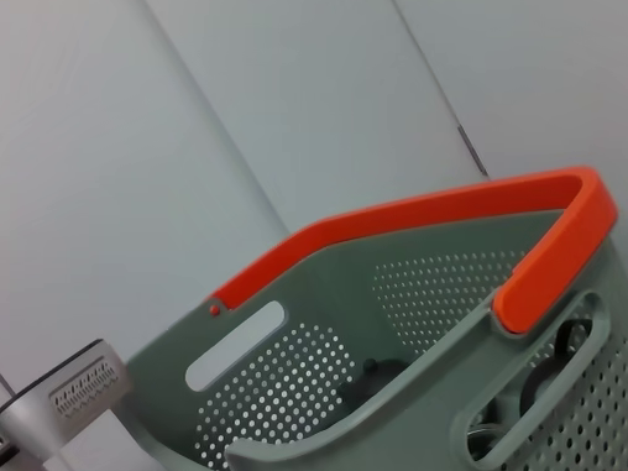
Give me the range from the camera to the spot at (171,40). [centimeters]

It's about 85.1 cm away.

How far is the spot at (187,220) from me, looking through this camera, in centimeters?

It's about 89.8 cm away.

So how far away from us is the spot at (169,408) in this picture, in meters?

0.607 m from the camera.

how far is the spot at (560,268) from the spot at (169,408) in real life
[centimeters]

Best guess: 36.0 cm.

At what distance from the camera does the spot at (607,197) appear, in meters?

Approximately 0.396 m.

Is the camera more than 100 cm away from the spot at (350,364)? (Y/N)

N

